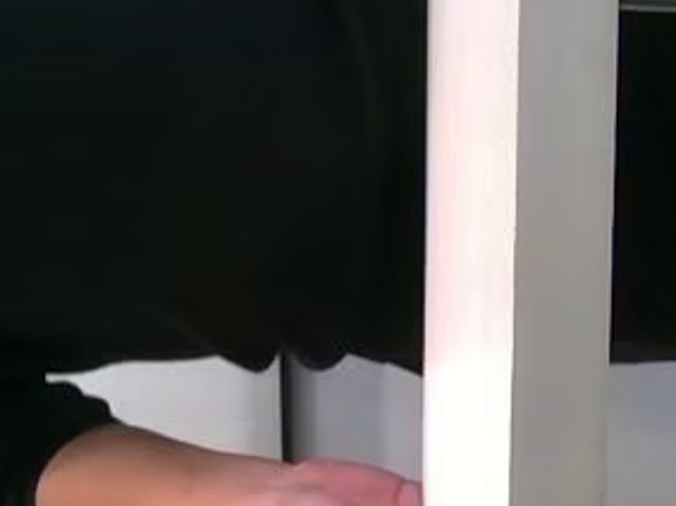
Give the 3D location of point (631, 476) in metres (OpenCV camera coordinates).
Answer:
(0.391, 0.296, 1.191)

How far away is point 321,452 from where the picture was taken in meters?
1.229

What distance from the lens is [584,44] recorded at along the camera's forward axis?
143mm

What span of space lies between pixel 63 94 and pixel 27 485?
237 millimetres

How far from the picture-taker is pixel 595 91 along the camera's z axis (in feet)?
0.469

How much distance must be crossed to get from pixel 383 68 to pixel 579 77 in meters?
0.415

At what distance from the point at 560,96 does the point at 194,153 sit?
422 mm

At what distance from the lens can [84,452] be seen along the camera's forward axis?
0.593 metres

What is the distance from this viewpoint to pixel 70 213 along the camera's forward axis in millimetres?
558

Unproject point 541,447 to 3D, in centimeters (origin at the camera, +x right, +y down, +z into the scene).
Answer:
(3.2, 3.0, 14.3)

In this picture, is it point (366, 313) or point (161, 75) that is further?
point (366, 313)

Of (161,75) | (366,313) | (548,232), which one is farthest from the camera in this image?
(366,313)

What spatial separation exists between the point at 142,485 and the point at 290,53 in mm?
263

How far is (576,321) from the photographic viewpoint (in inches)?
5.60

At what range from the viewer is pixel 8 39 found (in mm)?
533

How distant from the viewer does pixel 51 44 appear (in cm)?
53.4

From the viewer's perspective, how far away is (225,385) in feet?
4.018

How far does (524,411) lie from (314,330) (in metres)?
0.485

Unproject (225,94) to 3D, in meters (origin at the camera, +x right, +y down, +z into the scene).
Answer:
(-0.059, -0.085, 0.543)

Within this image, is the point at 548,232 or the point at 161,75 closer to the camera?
the point at 548,232

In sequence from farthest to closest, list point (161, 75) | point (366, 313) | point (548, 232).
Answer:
point (366, 313) → point (161, 75) → point (548, 232)

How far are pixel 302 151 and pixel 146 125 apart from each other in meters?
0.084
